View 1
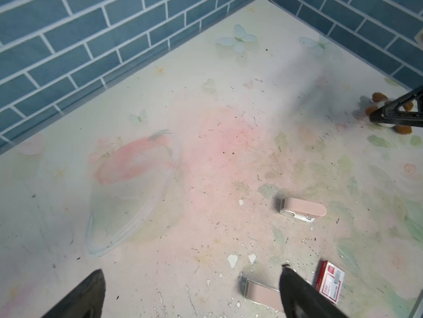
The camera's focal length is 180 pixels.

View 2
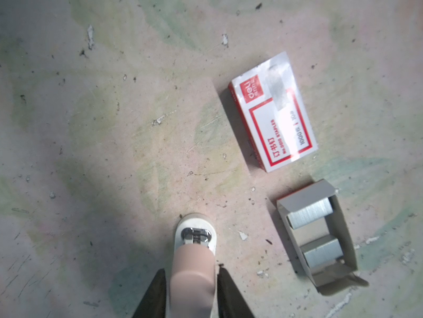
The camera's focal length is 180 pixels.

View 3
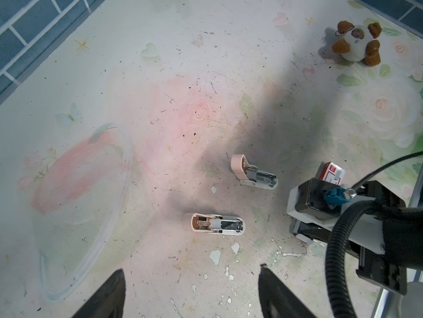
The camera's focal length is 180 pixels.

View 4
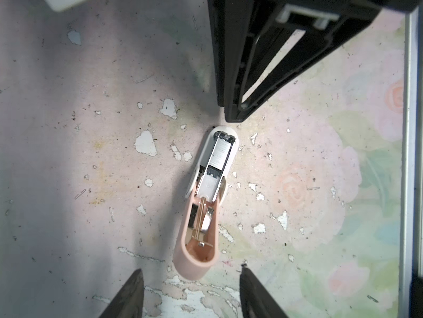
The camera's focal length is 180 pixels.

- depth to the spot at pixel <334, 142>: 7.3 inches
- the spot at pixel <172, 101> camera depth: 6.2 inches
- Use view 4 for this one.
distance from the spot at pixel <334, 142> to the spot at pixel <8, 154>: 11.4 inches
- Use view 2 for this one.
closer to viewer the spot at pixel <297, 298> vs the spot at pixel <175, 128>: the spot at pixel <175, 128>
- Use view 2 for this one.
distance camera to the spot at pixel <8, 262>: 4.5 inches
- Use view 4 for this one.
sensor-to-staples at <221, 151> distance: 6.0 inches
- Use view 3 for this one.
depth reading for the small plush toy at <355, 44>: 15.8 inches
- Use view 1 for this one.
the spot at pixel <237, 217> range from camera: 13.5 inches
